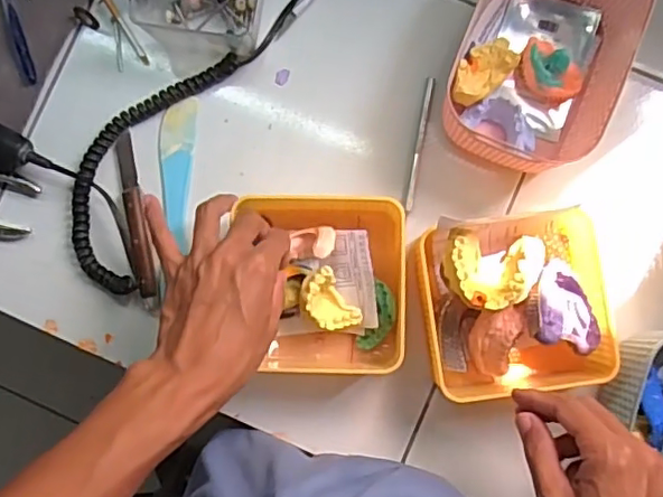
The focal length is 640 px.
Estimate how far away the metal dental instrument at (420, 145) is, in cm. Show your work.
Edges: (431, 77), (406, 213)
Physical size ≈ 11.6 cm
Apparent size = √((431 − 406)² + (213 − 77)²) = 138 px
Distance = focal length × physical size ÷ apparent size = 640 × 11.6 ÷ 138 = 53.8 cm
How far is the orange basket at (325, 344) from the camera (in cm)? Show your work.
Edges: (318, 196), (318, 373)
Physical size ≈ 13.9 cm
Apparent size = 373 − 196 = 177 px
Distance = focal length × physical size ÷ apparent size = 640 × 13.9 ÷ 177 = 50.3 cm
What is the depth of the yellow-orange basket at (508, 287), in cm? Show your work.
Edges: (424, 315), (605, 289)
Physical size ≈ 13.9 cm
Apparent size = √((605 − 424)² + (315 − 289)²) = 183 px
Distance = focal length × physical size ÷ apparent size = 640 × 13.9 ÷ 183 = 48.6 cm
